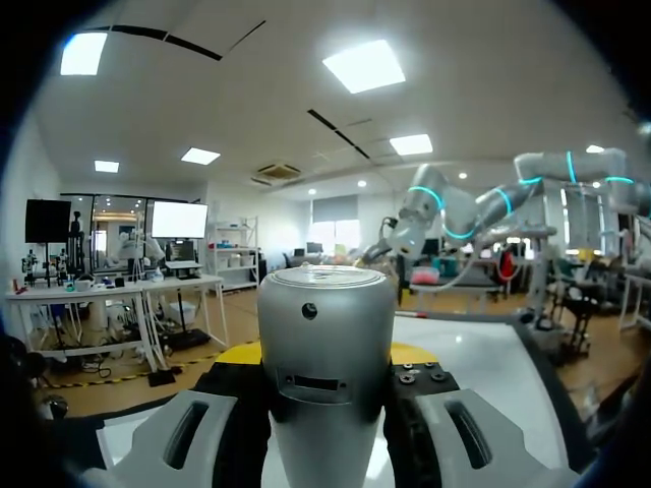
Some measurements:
(1) Looking at this photo, what's the depth of pixel (283, 235)? A rough figure will do.
Solution: 19ft.
(2) What's the camera's distance to pixel (229, 332)? A rough figure will do.
Solution: 7ft.
(3) What's the z-distance of pixel (258, 182) from the camera? A rough figure will do.
Solution: 15ft.
(4) Camera distance of pixel (316, 182)? A rough figure will do.
Solution: 15ft.
